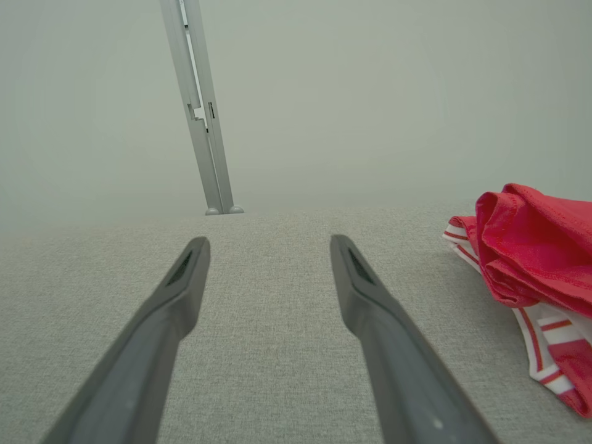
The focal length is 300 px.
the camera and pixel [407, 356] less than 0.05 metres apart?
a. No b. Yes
a. No
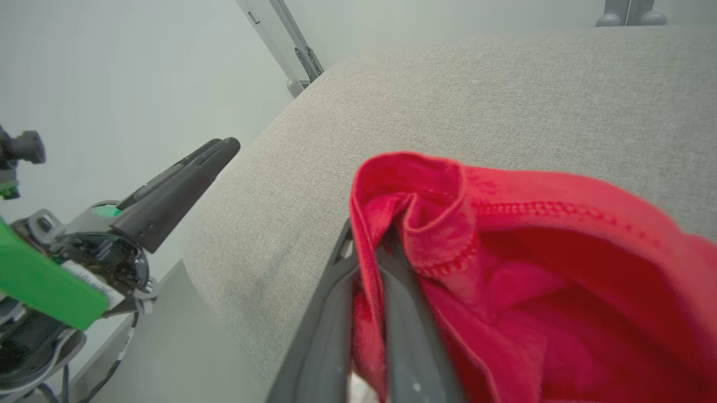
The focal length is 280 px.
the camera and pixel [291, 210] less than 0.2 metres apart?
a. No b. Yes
a. No
